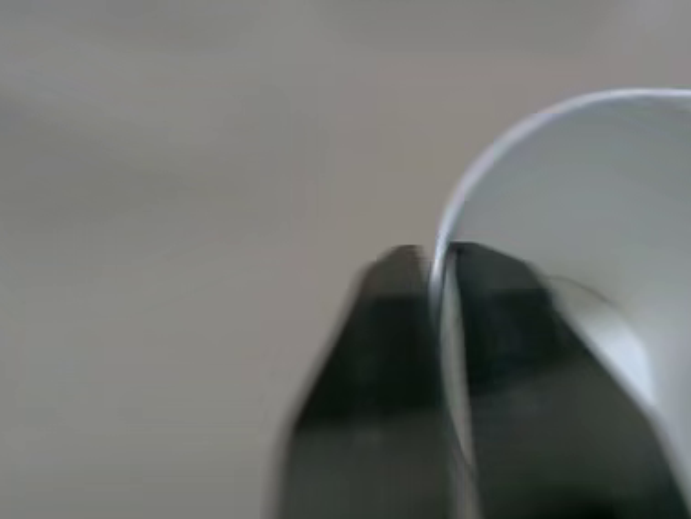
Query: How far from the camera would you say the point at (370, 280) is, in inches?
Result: I'd say 3.4 in.
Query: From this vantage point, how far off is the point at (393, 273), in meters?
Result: 0.087 m.
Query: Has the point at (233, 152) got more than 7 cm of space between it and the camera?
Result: yes
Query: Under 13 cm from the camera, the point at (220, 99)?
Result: no
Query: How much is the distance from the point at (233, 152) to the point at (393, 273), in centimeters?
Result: I'd say 9.7 cm.
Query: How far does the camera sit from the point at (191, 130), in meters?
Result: I'd say 0.173 m.
